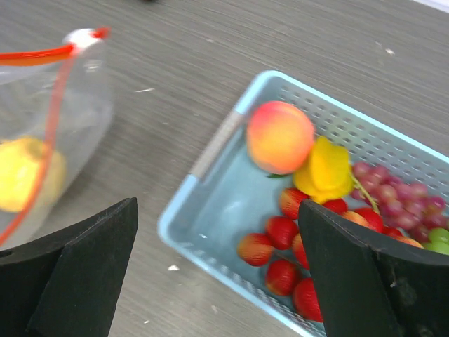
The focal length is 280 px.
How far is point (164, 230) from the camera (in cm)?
24.9
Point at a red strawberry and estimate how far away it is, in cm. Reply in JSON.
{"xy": [281, 228], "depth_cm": 29.3}
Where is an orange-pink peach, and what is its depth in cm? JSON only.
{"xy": [279, 131], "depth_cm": 28.0}
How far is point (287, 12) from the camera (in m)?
0.419
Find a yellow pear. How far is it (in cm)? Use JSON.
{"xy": [22, 154], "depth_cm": 27.1}
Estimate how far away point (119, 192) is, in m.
0.345
